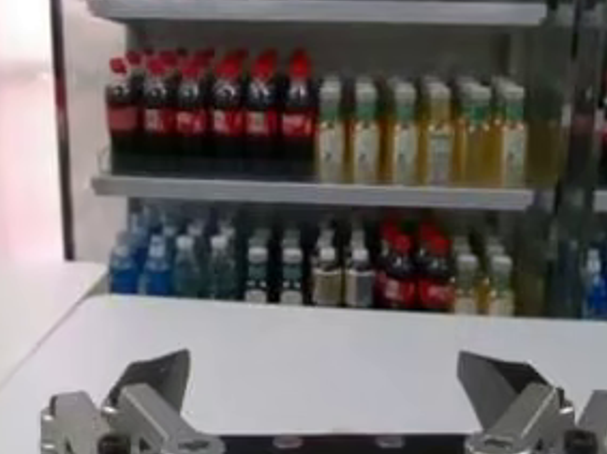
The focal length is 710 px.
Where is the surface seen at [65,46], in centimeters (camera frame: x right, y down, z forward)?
(-44.4, -33.7, 128.6)

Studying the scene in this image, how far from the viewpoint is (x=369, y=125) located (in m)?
1.396

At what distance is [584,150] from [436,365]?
869 millimetres

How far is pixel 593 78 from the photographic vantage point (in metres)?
1.244

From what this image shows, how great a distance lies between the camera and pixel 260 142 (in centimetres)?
140.5

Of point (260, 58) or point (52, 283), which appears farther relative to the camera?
point (260, 58)

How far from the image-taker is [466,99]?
1.403 metres

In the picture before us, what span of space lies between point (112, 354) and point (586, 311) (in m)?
1.141

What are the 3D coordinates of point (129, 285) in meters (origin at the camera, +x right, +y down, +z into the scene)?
(-0.365, 0.122, 1.476)

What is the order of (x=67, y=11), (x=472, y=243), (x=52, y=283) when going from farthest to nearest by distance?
(x=472, y=243) > (x=67, y=11) > (x=52, y=283)

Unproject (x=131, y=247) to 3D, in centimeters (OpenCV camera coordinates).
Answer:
(-36.8, 4.3, 150.1)

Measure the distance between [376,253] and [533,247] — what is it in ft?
1.046

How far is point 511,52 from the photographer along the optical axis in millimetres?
1591

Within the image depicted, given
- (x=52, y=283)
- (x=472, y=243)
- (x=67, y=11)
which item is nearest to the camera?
(x=52, y=283)

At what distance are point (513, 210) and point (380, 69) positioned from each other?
0.441 meters

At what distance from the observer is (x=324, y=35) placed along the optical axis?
1598 millimetres

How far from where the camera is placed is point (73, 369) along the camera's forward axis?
53.3cm

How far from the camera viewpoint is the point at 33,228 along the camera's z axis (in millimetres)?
2163

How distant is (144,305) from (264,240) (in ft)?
2.875

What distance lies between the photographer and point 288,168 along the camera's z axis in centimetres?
142.7

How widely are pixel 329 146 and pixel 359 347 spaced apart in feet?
2.841

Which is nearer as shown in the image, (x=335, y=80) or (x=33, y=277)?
(x=33, y=277)
